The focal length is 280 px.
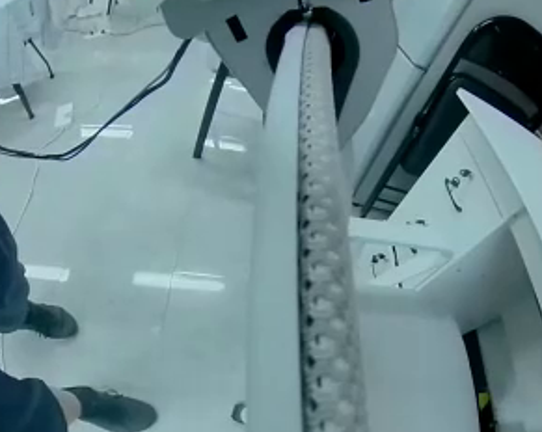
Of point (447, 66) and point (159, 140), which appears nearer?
point (447, 66)

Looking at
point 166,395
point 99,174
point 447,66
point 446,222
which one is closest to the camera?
point 446,222

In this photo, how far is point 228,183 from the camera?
1.262 metres

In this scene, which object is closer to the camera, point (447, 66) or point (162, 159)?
point (447, 66)

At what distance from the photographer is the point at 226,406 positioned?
26.73 inches

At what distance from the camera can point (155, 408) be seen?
0.653 meters

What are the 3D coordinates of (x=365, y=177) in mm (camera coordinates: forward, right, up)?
(1157, 386, 171)

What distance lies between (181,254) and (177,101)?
1.012 metres

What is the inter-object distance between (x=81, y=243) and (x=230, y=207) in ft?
1.878

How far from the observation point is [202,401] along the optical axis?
68.2cm

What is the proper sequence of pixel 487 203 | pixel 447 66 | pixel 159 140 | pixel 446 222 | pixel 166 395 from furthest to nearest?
pixel 159 140 → pixel 447 66 → pixel 166 395 → pixel 446 222 → pixel 487 203

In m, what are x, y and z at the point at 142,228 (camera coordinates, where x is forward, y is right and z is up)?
(1.049, -0.476, -0.028)

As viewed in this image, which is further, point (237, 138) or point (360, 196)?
point (237, 138)

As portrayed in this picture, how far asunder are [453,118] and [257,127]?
98.4 cm

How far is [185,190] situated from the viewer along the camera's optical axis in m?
1.197

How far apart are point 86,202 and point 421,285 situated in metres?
1.235

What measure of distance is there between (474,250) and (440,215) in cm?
15.1

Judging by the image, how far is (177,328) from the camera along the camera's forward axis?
821 millimetres

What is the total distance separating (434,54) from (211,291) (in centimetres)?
102.8

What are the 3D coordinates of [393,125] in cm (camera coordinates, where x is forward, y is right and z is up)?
(97.1, 42.0, 34.1)

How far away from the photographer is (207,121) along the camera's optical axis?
1.200 meters

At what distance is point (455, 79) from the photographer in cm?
77.5

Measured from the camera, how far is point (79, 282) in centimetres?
87.5
